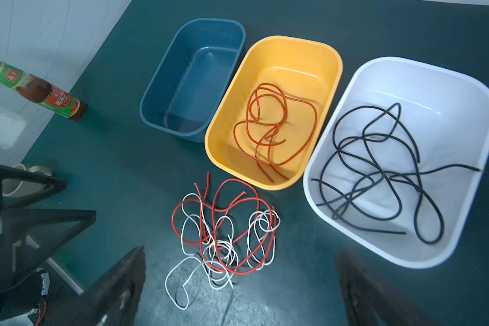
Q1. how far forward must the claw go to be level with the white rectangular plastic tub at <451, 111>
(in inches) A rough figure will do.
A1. That'd be 8 in.

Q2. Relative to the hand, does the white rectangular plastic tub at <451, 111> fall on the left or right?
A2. The answer is right.

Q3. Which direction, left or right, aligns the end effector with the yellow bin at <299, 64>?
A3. Right.

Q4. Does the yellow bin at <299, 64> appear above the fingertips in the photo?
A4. Yes.

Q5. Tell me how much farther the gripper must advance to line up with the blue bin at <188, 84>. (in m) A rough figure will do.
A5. About 0.41 m along the axis.

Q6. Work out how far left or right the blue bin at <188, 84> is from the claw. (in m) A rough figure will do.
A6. Probably 0.12 m left.

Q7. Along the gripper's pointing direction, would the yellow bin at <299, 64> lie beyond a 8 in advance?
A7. yes

